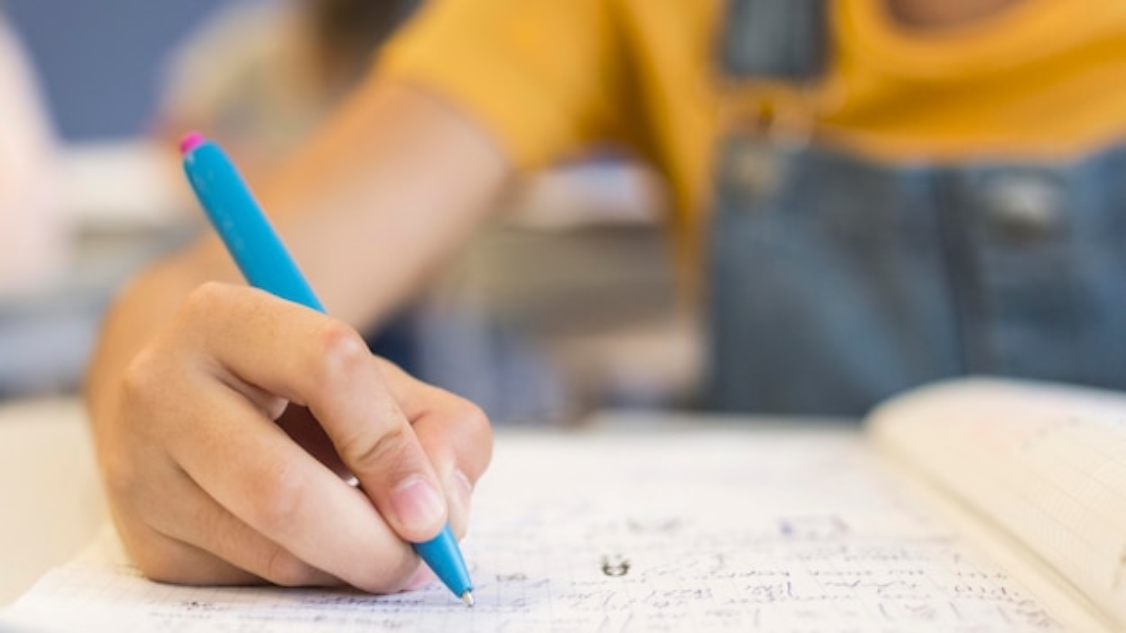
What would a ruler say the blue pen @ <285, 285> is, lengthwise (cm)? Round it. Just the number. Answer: 13
